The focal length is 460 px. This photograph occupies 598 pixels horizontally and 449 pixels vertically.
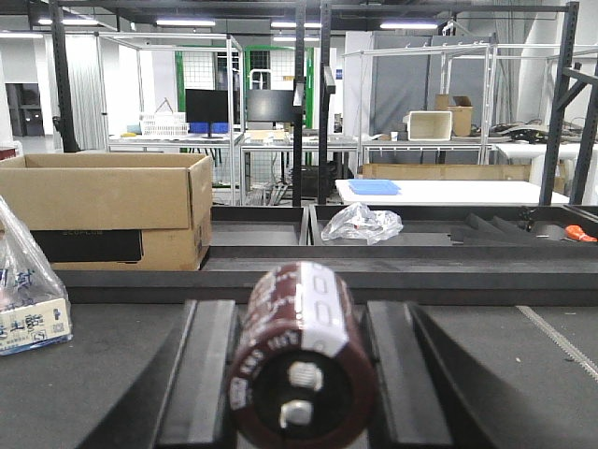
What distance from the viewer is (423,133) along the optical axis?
360.0 centimetres

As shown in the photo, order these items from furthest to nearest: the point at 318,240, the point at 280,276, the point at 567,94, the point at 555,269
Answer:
the point at 567,94 → the point at 318,240 → the point at 555,269 → the point at 280,276

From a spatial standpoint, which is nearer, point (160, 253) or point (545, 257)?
point (160, 253)

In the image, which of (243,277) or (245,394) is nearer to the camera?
(245,394)

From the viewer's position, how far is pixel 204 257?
46.96 inches

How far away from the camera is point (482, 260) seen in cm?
126.5

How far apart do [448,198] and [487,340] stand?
4.143ft

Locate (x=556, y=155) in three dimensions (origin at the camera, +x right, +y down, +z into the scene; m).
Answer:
(1.019, -0.211, 1.840)

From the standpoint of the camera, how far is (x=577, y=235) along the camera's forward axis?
1.640m

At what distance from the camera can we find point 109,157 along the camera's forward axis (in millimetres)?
1110

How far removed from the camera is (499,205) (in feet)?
6.325

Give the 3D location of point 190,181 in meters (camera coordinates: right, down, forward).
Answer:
(-0.225, -0.056, 0.961)

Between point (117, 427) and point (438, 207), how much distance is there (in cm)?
190.5

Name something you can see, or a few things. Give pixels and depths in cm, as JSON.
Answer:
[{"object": "capacitor", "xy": [301, 369], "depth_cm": 8.7}]

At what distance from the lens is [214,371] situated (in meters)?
0.086

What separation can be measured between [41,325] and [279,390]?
86.8 centimetres

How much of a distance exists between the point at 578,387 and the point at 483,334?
180 mm

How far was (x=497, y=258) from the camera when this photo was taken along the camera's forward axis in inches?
50.02
